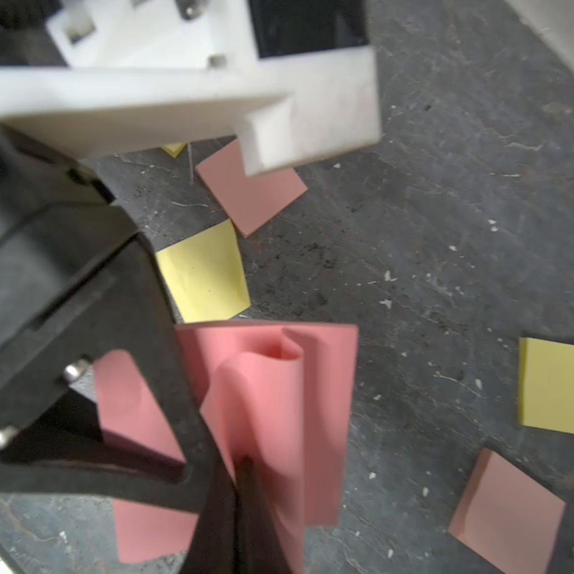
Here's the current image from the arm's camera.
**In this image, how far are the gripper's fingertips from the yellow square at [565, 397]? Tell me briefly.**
Approximately 14.7 in.

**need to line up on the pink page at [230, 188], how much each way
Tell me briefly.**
0.5 in left and 1.3 in up, then it's aligned.

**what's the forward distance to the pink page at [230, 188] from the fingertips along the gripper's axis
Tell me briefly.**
It's 9.4 in.

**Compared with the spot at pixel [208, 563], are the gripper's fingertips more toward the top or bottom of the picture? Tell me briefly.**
The gripper's fingertips are closer to the top edge than the spot at pixel [208, 563].

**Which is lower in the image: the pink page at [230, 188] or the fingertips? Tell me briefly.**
In the image, the fingertips appear lower than the pink page at [230, 188].

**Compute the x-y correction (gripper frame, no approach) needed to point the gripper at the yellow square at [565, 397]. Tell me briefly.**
Go 12.0 in right and 5.3 in down.

